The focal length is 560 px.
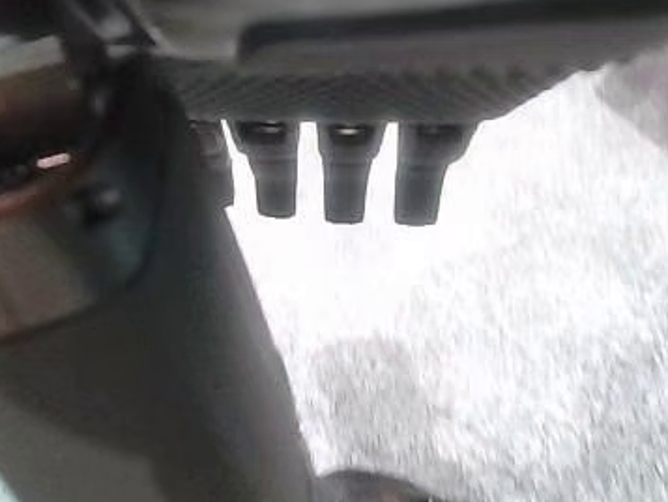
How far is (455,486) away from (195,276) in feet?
1.90

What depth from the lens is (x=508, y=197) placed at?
2.197 feet

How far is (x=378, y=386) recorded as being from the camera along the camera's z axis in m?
0.61

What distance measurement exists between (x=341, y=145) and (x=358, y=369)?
0.52m

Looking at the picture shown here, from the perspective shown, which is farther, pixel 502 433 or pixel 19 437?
pixel 502 433

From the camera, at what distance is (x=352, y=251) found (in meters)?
0.67

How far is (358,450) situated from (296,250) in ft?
0.79

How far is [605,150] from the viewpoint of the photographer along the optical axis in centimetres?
67.7

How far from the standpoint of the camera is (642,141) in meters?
0.68

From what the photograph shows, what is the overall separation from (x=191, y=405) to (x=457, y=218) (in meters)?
0.63

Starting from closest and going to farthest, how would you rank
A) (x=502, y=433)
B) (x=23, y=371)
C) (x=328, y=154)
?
(x=23, y=371), (x=328, y=154), (x=502, y=433)

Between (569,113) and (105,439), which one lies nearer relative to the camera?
(105,439)

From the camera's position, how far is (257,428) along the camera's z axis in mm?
69

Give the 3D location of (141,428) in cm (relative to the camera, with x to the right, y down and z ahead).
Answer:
(-2.1, 1.9, 6.0)

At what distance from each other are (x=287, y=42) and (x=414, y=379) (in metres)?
0.58

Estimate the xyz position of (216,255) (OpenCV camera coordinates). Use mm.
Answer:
(-14, 0, 63)

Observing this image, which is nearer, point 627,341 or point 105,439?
point 105,439

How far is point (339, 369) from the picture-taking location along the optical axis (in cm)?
62.2

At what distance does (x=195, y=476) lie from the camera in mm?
65

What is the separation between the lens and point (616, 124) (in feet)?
2.26

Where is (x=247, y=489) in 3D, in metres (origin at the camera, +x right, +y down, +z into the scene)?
(-0.011, 0.030, 0.069)

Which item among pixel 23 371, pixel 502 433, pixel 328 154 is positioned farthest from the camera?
pixel 502 433

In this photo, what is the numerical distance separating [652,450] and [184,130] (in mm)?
634
